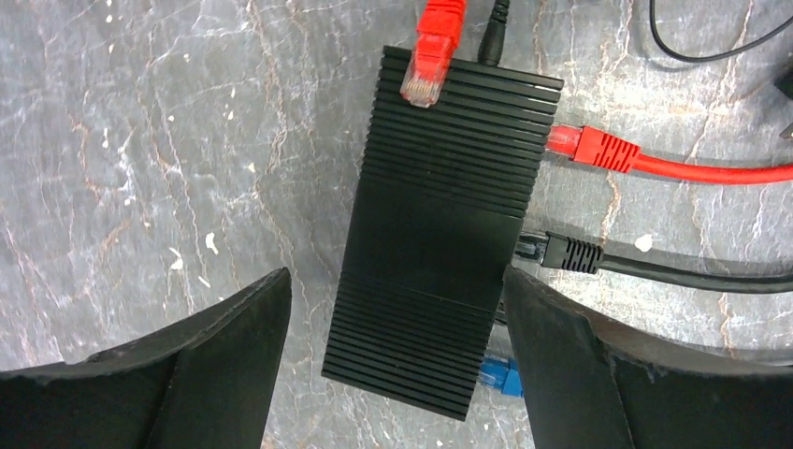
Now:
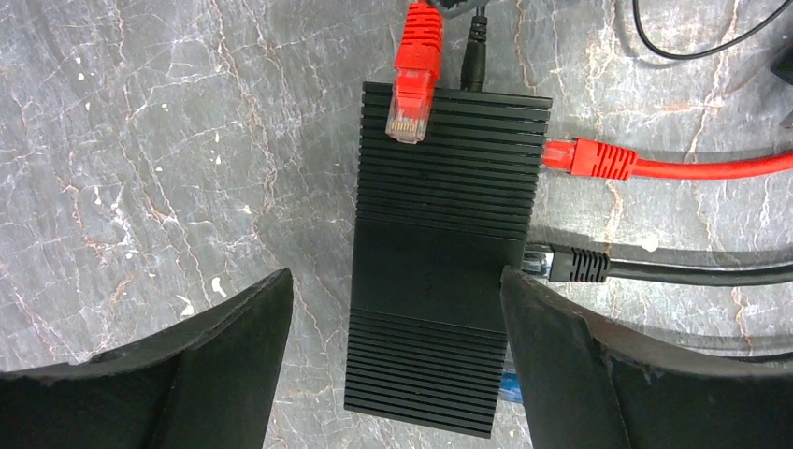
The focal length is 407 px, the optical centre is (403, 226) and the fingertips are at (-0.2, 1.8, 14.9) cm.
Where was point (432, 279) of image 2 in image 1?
[426, 248]
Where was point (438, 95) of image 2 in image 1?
[454, 66]
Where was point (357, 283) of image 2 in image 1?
[350, 249]
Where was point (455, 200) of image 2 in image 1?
[459, 171]
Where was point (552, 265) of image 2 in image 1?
[546, 249]
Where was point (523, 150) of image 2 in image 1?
[530, 128]
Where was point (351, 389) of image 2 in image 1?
[331, 355]
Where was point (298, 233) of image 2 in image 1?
[299, 196]
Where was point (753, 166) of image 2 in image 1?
[751, 174]
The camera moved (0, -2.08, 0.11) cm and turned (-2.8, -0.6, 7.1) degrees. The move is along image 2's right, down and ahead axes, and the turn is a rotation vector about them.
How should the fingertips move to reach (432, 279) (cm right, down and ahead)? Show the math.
In image 1: (426, 248)
Lens distortion: small
Without the rotation = (426, 248) rotated by (2.8, 0.6, -7.1) degrees = (432, 225)
Disparity in y = 225 - 279 = -54 px
Pixels from centre = 225 - 226 = -1 px
Depth = (focal length · move down - pixels from centre · move ahead) / disparity = (407 · (-2.08) - (-1) · 0.11) / (-54) = (-846.56 - (-0.11)) / (-54) = -846.45 / (-54) = 15.7 cm
Right of the camera = (x - centre x) · depth / focal length = (432 - 403) · 15.7 / 407 = 1.1 cm
Down from the camera = (y - centre y) · depth / focal length = (279 - 226) · 15.7 / 407 = 2.0 cm
From the fingertips = (right, down, depth) - fingertips = (1.1, 2.0, 15.7) - (-0.2, 1.8, 14.9) = (1.3, 0.2, 0.8) cm
Would closing now pinch that exact spot? yes
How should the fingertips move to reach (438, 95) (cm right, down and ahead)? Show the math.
In image 1: (454, 66)
Lens distortion: small
Without the rotation = (454, 66) rotated by (2.8, 0.6, -7.1) degrees = (438, 37)
Disparity in y = 37 - 95 = -58 px
Pixels from centre = 37 - 226 = -189 px
Depth = (focal length · move down - pixels from centre · move ahead) / disparity = (407 · (-2.08) - (-189) · 0.11) / (-58) = (-846.56 - (-20.79)) / (-58) = -825.77 / (-58) = 14.2 cm
Right of the camera = (x - centre x) · depth / focal length = (438 - 403) · 14.2 / 407 = 1.2 cm
Down from the camera = (y - centre y) · depth / focal length = (95 - 226) · 14.2 / 407 = -4.6 cm
From the fingertips = (right, down, depth) - fingertips = (1.2, -4.6, 14.2) - (-0.2, 1.8, 14.9) = (1.4, -6.4, -0.7) cm
Would closing now pinch that exact spot? no
